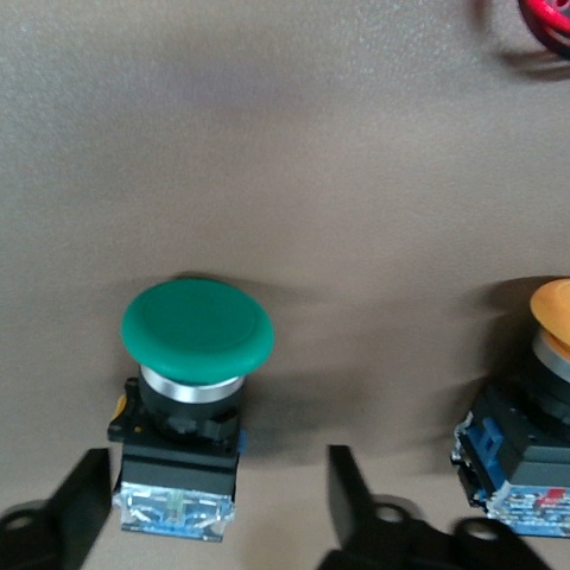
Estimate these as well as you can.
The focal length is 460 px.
(1) Gripper-to-yellow button at column 567, row 405 alignment offset, please.
Solution: right 96mm, up 34mm
(2) Depth of the yellow button at column 567, row 405 from the viewer?
Solution: 123mm
